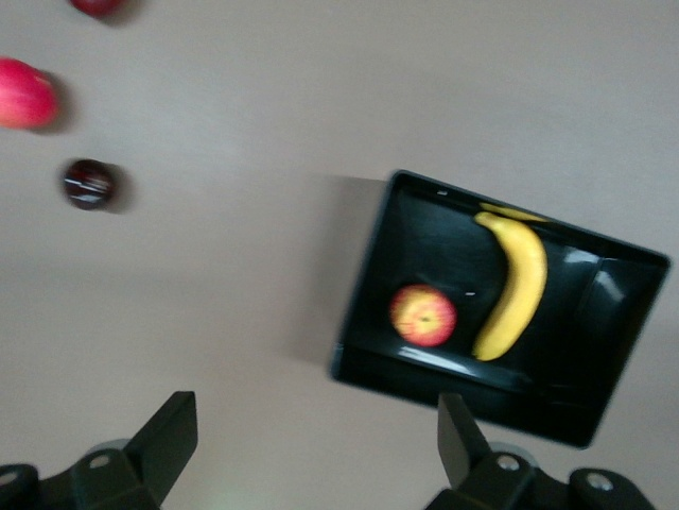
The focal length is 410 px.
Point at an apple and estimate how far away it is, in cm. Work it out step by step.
Pixel: (422, 316)
Endpoints: (392, 300), (452, 330)
Apparent size = sqrt((452 - 392)^2 + (330 - 300)^2) = 67 px
Real size ≈ 8.1 cm
Distance from the camera = focal length * real size / apparent size = 410 * 8.1 / 67 = 49.6 cm
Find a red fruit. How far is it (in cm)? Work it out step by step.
Pixel: (29, 105)
Endpoints: (29, 66), (29, 126)
Apparent size = 126 - 66 = 60 px
Real size ≈ 6.5 cm
Distance from the camera = focal length * real size / apparent size = 410 * 6.5 / 60 = 44.4 cm
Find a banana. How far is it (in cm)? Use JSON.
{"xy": [515, 308], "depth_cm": 50.6}
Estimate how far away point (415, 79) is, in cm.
49.7
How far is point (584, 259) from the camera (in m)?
0.536
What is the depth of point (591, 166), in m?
0.516
